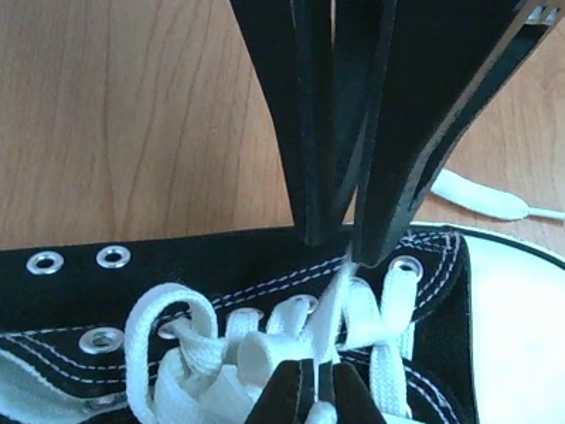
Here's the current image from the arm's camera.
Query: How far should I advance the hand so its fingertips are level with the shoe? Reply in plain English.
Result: Roughly 0.023 meters ahead of the tips.
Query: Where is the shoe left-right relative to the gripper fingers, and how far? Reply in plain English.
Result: Maybe 0.067 meters left.
